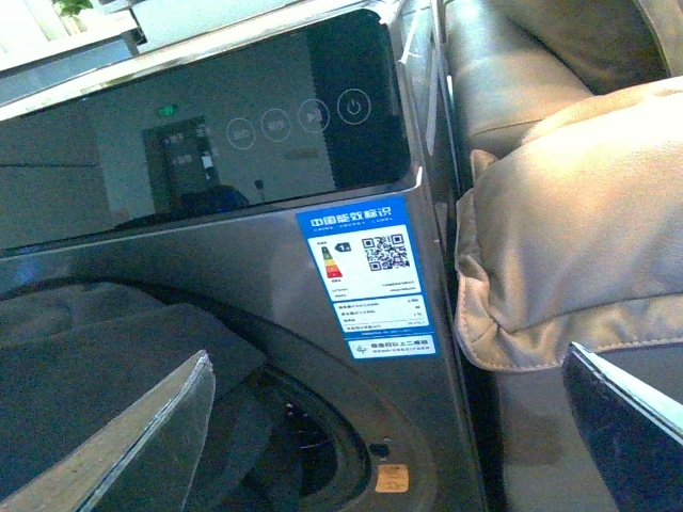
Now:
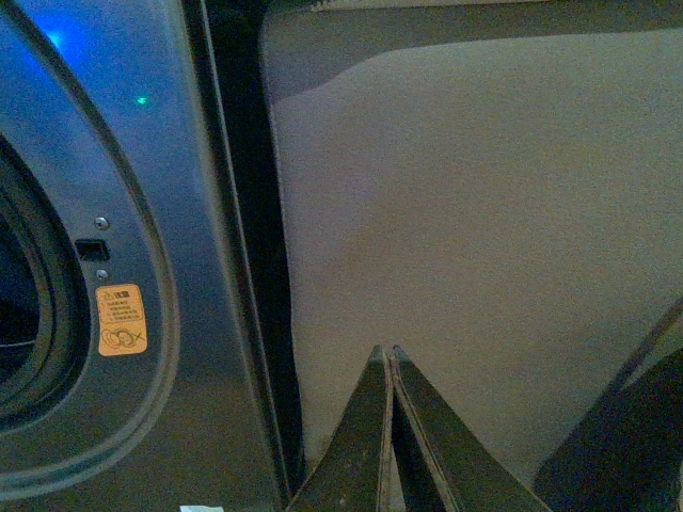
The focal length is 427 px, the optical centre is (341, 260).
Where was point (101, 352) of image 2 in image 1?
[376, 490]
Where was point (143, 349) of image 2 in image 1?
[404, 490]
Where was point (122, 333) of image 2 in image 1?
[391, 483]
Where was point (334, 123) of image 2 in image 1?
[543, 387]
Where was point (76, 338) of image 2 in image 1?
[359, 482]
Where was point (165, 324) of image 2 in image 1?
[423, 484]
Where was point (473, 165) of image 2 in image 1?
hidden
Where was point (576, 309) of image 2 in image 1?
out of view
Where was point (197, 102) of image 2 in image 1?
[457, 398]
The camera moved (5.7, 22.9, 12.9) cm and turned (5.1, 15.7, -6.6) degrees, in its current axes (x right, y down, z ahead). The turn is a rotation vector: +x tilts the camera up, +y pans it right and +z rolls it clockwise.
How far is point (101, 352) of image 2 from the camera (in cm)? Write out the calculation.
Same point in image 1: (376, 490)
Lens distortion: small
With the camera's turn undone = (376, 490) rotated by (-5.1, -15.7, 6.6) degrees = (225, 544)
Shift in y = 544 − 352 = 192 px
Pixels from centre = 544 − 260 = 284 px
Depth = (focal length × move down − pixels from centre × move ahead) ÷ shift = (427 × 22.9 − 284 × 12.9) ÷ 192 = (9778.3 − 3663.6) ÷ 192 = 6114.7 ÷ 192 = 31.8 cm
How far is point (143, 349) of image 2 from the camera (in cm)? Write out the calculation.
Same point in image 1: (404, 490)
Lens distortion: small
With the camera's turn undone = (404, 490) rotated by (-5.1, -15.7, 6.6) degrees = (256, 543)
Shift in y = 543 − 349 = 194 px
Pixels from centre = 543 − 260 = 283 px
Depth = (focal length × move down − pixels from centre × move ahead) ÷ shift = (427 × 22.9 − 283 × 12.9) ÷ 194 = (9778.3 − 3650.7) ÷ 194 = 6127.6 ÷ 194 = 31.6 cm
